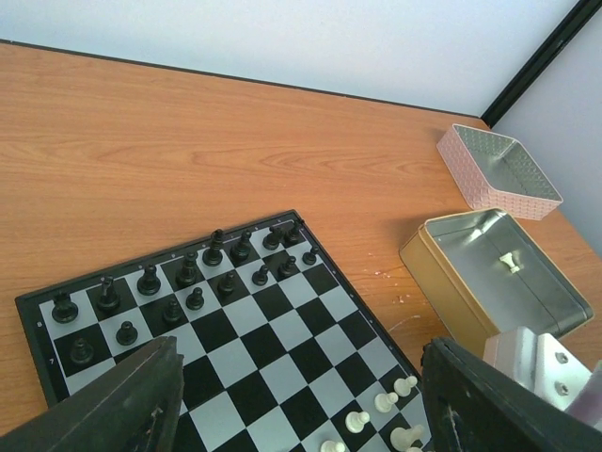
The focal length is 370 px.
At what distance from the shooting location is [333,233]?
1.518 feet

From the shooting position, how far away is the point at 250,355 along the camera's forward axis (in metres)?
0.313

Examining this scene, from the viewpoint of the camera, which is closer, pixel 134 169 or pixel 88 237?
pixel 88 237

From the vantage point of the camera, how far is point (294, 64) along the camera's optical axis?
662mm

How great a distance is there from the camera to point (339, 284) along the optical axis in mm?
394

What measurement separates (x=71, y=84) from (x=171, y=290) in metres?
0.334

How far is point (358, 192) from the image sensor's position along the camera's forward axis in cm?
53.1

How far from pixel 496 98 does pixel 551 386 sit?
88.0 cm

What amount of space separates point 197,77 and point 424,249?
1.398 feet

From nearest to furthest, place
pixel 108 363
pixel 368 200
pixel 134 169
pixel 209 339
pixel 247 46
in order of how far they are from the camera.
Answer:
pixel 108 363
pixel 209 339
pixel 134 169
pixel 368 200
pixel 247 46

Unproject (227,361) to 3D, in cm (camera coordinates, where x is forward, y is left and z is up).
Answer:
(30.4, 5.9, -11.1)

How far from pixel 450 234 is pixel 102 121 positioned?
492mm

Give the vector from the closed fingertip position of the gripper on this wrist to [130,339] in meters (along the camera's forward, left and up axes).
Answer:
(0.192, 0.133, -0.053)

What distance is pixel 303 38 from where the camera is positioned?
2.047 feet

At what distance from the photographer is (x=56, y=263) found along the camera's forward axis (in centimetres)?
32.3

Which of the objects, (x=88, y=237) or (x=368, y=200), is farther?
(x=368, y=200)

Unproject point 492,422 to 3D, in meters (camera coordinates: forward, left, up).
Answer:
(0.062, -0.033, -0.033)

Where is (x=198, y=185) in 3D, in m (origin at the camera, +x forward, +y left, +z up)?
(0.436, 0.117, 0.049)

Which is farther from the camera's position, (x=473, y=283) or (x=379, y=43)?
(x=379, y=43)

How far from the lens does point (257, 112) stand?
0.569 m

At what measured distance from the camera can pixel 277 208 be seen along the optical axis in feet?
1.496

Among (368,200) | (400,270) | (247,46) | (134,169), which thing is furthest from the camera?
(247,46)

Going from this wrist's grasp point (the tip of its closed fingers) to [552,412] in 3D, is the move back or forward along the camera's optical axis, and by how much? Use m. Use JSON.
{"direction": "back", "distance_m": 0.039}

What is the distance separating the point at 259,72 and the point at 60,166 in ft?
1.272

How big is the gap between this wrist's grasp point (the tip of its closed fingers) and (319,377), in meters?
0.247

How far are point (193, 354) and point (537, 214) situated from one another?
0.620 metres

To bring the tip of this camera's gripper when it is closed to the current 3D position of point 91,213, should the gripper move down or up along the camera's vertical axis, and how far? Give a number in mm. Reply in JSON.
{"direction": "up", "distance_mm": 49}
